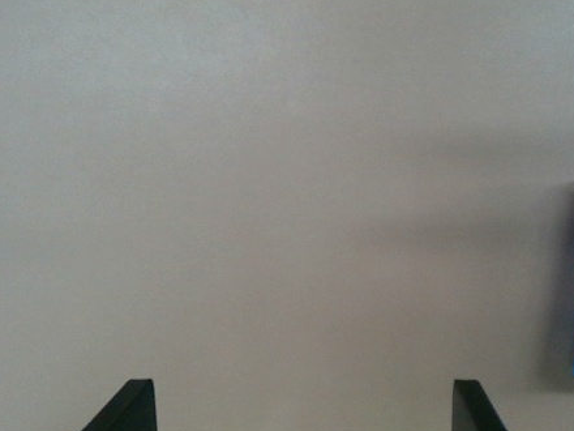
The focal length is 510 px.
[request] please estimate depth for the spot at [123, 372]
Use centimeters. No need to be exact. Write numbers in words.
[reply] seventy centimetres
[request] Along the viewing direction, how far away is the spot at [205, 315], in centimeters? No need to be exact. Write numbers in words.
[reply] sixty-six centimetres
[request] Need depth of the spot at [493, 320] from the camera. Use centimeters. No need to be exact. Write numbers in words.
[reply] sixty-two centimetres
